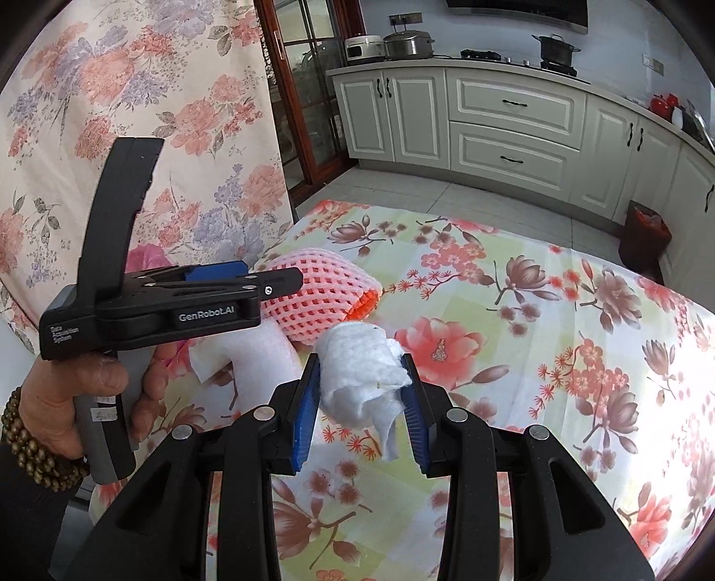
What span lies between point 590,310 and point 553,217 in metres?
1.391

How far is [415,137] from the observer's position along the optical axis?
1.435 meters

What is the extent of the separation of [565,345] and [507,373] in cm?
6.8

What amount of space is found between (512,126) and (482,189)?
47.0cm

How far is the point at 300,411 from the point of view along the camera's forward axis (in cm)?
7.8

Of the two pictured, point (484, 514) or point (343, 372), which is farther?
point (343, 372)

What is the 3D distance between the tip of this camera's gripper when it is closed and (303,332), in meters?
0.102

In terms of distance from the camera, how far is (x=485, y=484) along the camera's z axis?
0.046 meters

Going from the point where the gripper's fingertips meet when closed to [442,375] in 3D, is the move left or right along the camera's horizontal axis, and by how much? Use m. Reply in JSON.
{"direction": "right", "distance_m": 0.065}

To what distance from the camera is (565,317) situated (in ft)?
0.688

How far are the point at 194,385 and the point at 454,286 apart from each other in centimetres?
28.6

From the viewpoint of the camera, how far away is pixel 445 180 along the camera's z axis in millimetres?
1572

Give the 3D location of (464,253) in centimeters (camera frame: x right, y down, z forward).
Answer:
(11.8, -4.7, 28.9)

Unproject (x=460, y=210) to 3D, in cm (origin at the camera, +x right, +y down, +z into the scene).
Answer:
(54.6, -45.5, 136.3)

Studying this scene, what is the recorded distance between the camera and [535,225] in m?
1.203

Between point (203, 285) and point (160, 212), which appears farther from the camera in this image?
point (160, 212)

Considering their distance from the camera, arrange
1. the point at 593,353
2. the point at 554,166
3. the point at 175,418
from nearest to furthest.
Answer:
the point at 593,353 → the point at 175,418 → the point at 554,166

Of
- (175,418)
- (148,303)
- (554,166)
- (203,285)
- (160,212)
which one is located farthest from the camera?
(554,166)

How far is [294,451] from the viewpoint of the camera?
65 millimetres

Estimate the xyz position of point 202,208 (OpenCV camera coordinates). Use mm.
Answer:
(-311, -173, 464)

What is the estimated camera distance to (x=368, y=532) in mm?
136

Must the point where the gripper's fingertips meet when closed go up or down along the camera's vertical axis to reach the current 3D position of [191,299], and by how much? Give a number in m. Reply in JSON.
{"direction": "up", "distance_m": 0.035}

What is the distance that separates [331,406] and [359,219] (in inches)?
12.10

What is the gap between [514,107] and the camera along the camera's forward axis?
96.1 cm

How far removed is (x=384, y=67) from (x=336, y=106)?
627mm

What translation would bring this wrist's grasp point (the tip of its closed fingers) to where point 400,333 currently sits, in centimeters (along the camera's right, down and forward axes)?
(3.5, -0.3, 11.1)

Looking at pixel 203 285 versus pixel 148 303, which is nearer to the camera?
pixel 148 303
